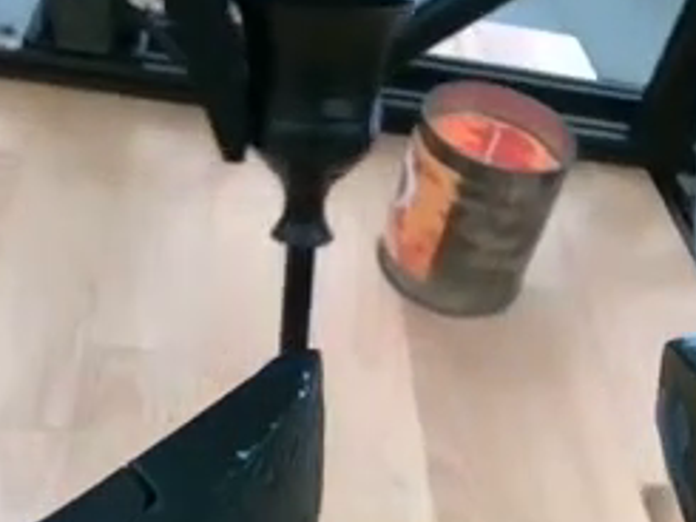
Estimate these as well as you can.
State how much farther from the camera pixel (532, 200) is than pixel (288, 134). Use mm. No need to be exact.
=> 262 millimeters
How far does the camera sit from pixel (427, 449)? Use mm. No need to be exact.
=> 388 millimeters
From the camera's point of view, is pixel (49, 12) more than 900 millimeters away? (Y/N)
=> N
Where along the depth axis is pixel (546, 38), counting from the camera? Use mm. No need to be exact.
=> 707 millimeters
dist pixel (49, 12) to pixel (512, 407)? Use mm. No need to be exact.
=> 339 millimeters
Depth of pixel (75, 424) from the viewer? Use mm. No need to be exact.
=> 362 millimeters
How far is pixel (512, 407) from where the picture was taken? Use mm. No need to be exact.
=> 416 millimeters
